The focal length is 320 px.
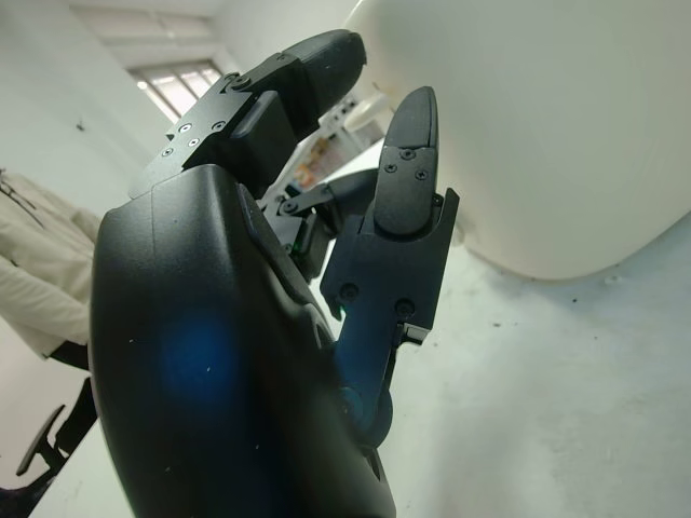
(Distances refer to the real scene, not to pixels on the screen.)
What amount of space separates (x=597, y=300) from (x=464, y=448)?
8.9 centimetres

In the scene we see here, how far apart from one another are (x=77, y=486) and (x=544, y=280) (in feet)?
1.631

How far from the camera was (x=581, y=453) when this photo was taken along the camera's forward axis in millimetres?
110

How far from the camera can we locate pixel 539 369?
140 millimetres

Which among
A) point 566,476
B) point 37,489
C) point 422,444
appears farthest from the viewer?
point 37,489

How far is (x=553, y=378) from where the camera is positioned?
0.438 feet

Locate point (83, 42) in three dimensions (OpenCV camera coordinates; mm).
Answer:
(-1801, -1478, 2227)

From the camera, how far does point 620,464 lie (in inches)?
3.96

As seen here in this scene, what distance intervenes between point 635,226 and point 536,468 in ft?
0.359

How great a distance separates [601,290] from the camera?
14.6cm

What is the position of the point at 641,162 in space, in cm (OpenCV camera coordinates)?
(12.1, -3.5, 12.5)

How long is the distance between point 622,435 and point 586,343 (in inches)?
1.50

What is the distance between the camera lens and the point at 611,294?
0.142 m

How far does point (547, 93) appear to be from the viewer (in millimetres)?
118

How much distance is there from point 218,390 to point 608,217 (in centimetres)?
16.5

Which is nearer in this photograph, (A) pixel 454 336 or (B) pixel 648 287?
(B) pixel 648 287

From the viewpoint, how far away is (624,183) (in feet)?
0.426

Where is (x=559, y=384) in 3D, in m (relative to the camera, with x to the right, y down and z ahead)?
(0.091, 0.055, 0.130)

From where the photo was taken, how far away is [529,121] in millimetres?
124

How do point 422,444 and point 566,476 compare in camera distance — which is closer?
point 566,476

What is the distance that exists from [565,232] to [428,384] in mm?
101

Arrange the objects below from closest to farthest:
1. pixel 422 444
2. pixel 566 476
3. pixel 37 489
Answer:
1. pixel 566 476
2. pixel 422 444
3. pixel 37 489

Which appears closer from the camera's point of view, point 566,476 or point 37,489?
point 566,476
